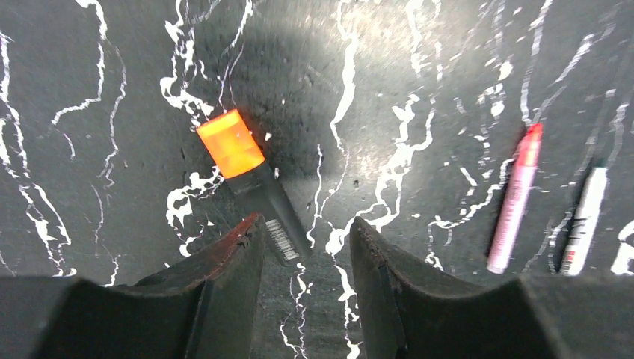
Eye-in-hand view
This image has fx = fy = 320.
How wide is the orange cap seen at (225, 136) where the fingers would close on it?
2.5cm

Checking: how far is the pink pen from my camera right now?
20.3cm

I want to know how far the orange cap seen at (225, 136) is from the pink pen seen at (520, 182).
18.3cm

